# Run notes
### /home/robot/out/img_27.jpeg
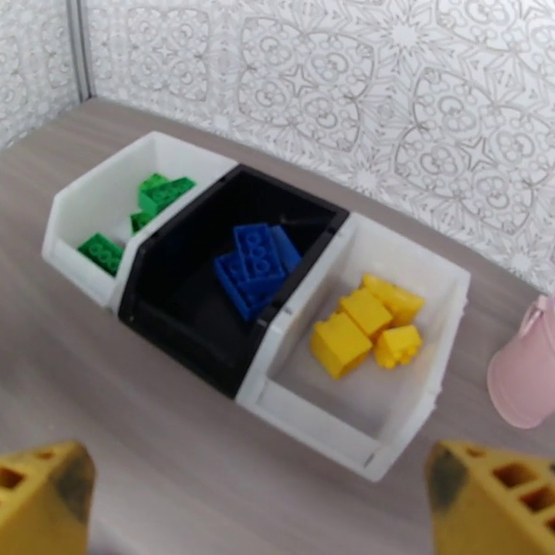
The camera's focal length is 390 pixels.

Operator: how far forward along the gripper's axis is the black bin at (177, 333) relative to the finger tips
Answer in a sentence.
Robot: The black bin at (177, 333) lies ahead of the gripper tips, along the gripper axis, by 17cm.
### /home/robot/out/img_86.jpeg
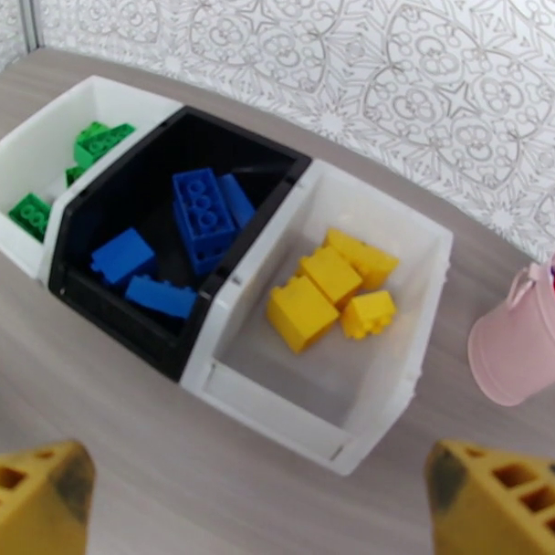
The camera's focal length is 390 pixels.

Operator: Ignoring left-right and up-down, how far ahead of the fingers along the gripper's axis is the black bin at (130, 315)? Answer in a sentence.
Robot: Along the tool axis, the black bin at (130, 315) sits beyond the tool tip by 14cm.
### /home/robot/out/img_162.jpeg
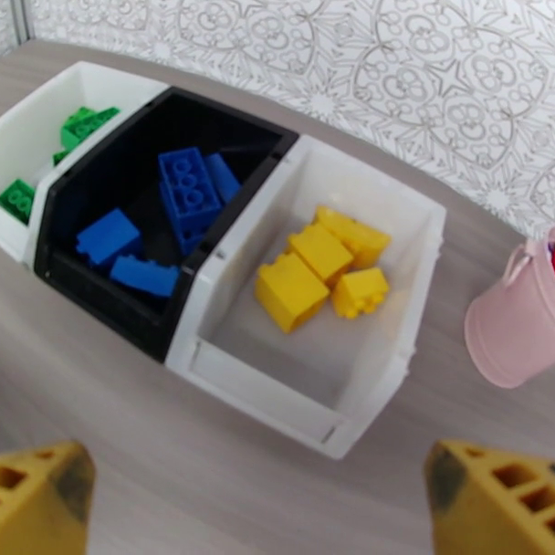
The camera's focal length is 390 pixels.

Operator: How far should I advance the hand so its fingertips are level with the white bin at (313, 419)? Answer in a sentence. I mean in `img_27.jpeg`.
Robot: Looking down the gripper's axis, the fingertips are behind the white bin at (313, 419) by 12cm.
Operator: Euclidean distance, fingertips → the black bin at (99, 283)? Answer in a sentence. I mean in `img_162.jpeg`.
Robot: The Euclidean distance from the gripper fingertips to the black bin at (99, 283) is 18cm.
